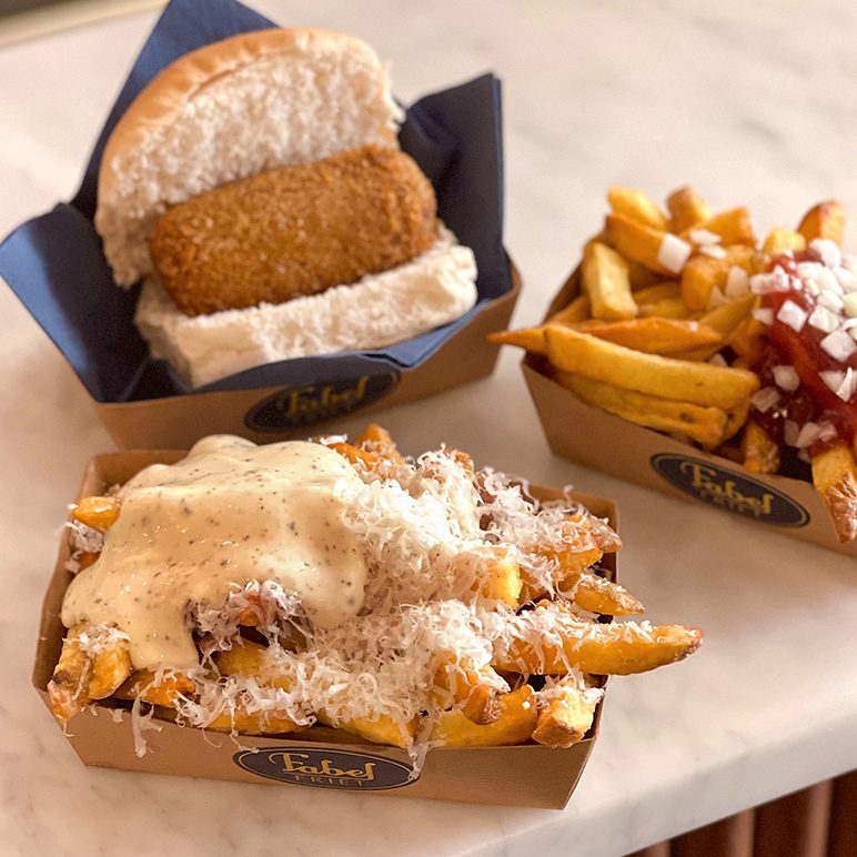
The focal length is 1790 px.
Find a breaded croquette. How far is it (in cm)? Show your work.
Pixel: (295, 230)
Endpoints: (155, 268), (433, 192)
Size in the image = sqrt((433 - 155)**2 + (268 - 192)**2) = 288 px
True size ~ 8.9 cm
Depth = focal length * true size / size in the image = 1790 * 8.9 / 288 = 55.3 cm
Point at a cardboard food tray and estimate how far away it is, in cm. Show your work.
Pixel: (321, 743)
Endpoints: (37, 654), (574, 783)
Size in the image = sqrt((574 - 37)**2 + (783 - 654)**2) = 552 px
True size ~ 14.3 cm
Depth = focal length * true size / size in the image = 1790 * 14.3 / 552 = 46.4 cm
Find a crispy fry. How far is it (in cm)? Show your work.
Pixel: (648, 370)
Endpoints: (548, 348), (750, 394)
Size in the image = sqrt((750 - 548)**2 + (394 - 348)**2) = 207 px
True size ~ 5.8 cm
Depth = focal length * true size / size in the image = 1790 * 5.8 / 207 = 50.2 cm
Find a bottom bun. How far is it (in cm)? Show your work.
Pixel: (314, 318)
Endpoints: (151, 348), (474, 284)
Size in the image = sqrt((474 - 151)**2 + (348 - 284)**2) = 329 px
True size ~ 10.1 cm
Depth = focal length * true size / size in the image = 1790 * 10.1 / 329 = 55.0 cm
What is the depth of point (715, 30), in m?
0.73
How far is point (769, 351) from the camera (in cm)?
50.5
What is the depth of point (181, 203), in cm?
56.2
